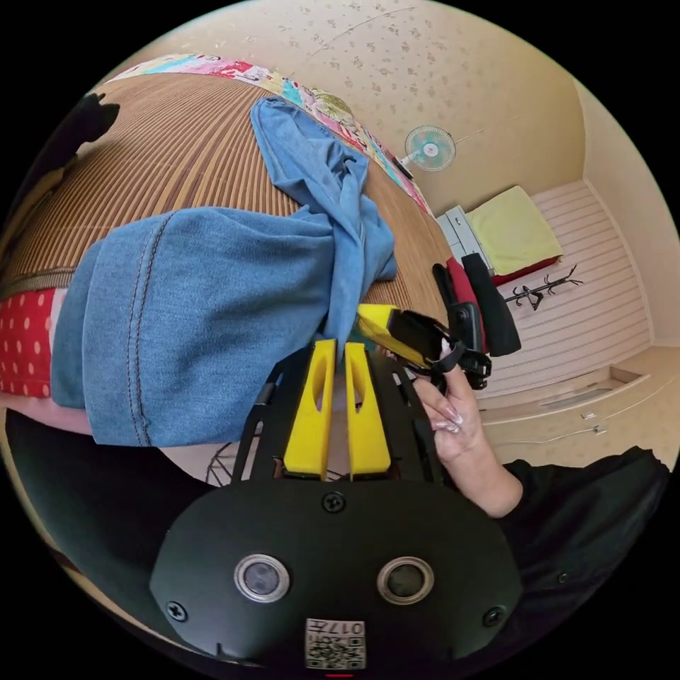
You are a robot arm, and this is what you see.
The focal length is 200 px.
Of the two, pixel (460, 186) and pixel (277, 459), which is closest to the camera? Answer: Pixel (277, 459)
How much farther than pixel (290, 179) is pixel (443, 215) from the camera? Answer: 1872 mm
Tell which is farther away: pixel (494, 329) or pixel (495, 234). Answer: Pixel (495, 234)
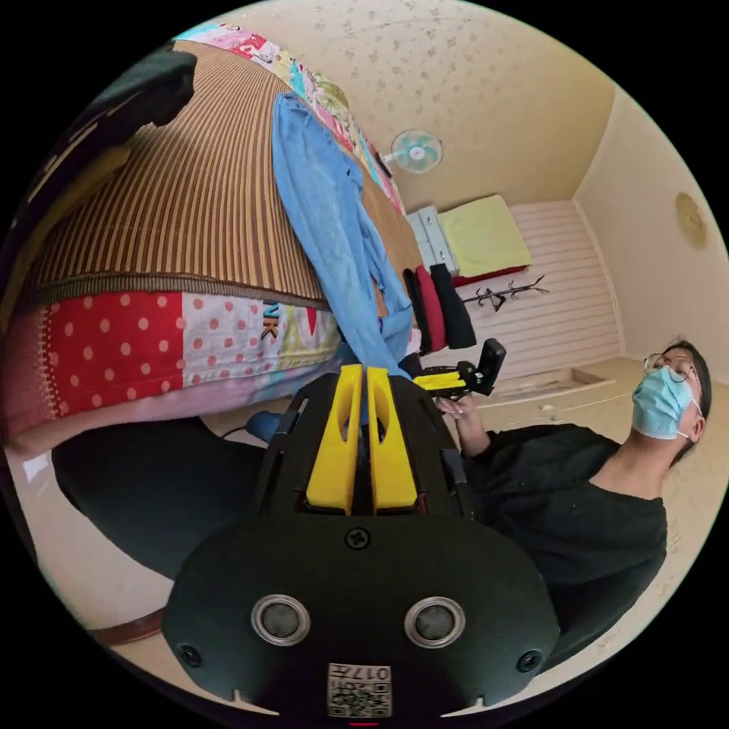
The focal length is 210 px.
Of the two, pixel (436, 254) and pixel (285, 213), which is closest to the camera? Answer: Pixel (285, 213)
Tell which is farther away: pixel (525, 301) or pixel (354, 531). Answer: Pixel (525, 301)
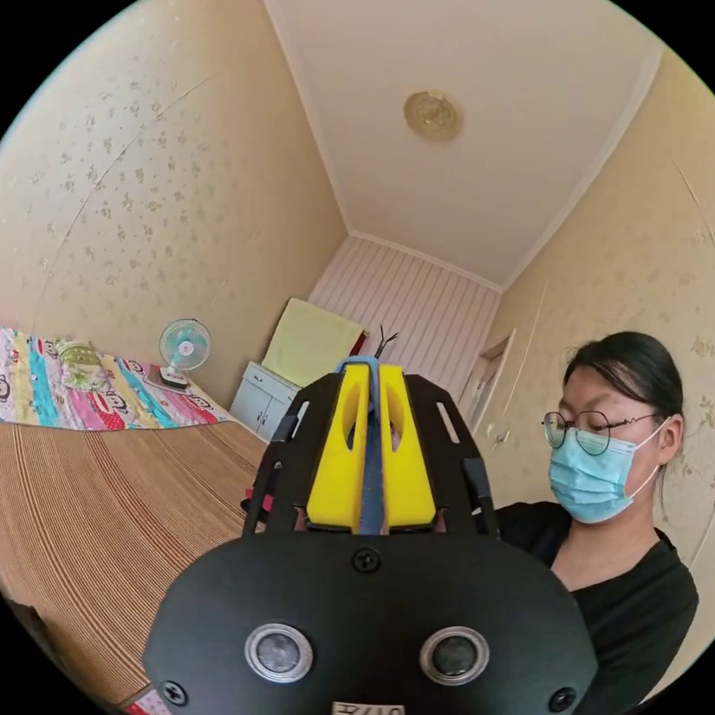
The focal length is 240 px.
Of the two, pixel (291, 217) and pixel (411, 161), which is closest to the camera? Answer: Pixel (411, 161)
Tell which is farther away: pixel (341, 177) or pixel (386, 149). Answer: Pixel (341, 177)
